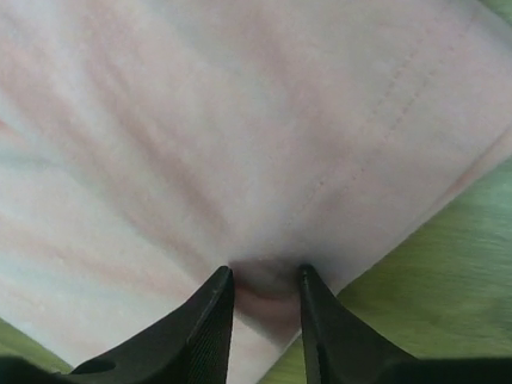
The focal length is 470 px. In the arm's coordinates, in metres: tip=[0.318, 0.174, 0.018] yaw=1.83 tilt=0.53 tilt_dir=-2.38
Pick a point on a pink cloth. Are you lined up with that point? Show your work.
Pink cloth: at (143, 107)
Spot straight below the gripper: (267, 271)
Offset right in the image ≈ -0.036 m
Offset up in the image ≈ 0.052 m
Image right, in the arm's axes = (cos(yaw), sin(yaw)) = (cos(1.83), sin(1.83)) = (-0.256, 0.967)
Image up, in the arm's axes = (-sin(yaw), cos(yaw)) = (-0.967, -0.256)
Move = offset right × image right + offset up × image up = -0.036 × (-0.256, 0.967) + 0.052 × (-0.967, -0.256) = (-0.041, -0.048) m
Goal = tip + move = (0.318, 0.174) + (-0.041, -0.048) = (0.277, 0.126) m
Length of the move = √((-0.041)² + (-0.048)²) = 0.063 m
Lined up (within 0.02 m)? 0.063 ≥ 0.02, so no
